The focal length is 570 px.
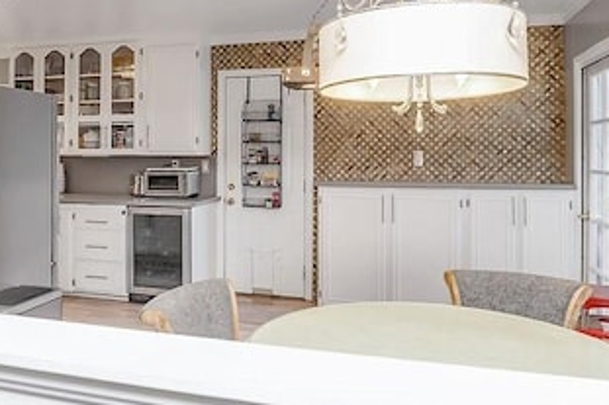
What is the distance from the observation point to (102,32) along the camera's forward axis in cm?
474

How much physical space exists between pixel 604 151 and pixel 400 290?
1.62 metres

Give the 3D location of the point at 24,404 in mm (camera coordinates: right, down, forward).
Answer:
(-422, 302, 827)

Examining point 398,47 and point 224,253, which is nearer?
point 398,47

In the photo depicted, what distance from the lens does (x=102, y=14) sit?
4134mm

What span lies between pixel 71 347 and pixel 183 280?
3981 millimetres

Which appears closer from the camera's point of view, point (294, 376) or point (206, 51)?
point (294, 376)

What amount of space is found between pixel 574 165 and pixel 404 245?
131 cm

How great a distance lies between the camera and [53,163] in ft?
9.20

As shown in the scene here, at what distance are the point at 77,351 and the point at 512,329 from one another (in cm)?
135

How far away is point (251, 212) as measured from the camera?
5094 mm

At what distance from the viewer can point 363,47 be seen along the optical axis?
1284mm

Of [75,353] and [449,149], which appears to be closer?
[75,353]

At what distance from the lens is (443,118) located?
4.86 meters

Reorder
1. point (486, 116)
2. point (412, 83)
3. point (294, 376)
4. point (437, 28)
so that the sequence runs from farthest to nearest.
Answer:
1. point (486, 116)
2. point (412, 83)
3. point (437, 28)
4. point (294, 376)

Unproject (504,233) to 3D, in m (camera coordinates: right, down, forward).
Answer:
(1.39, 0.21, 4.17)

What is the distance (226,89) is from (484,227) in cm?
248

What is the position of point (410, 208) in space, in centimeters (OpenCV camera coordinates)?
(76, 4, 426)

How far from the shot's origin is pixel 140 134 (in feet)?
16.4

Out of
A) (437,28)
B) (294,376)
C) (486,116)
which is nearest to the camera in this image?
(294,376)

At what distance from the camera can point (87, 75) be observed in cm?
507

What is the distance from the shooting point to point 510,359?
4.94 feet

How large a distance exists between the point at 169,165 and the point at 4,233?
271 centimetres
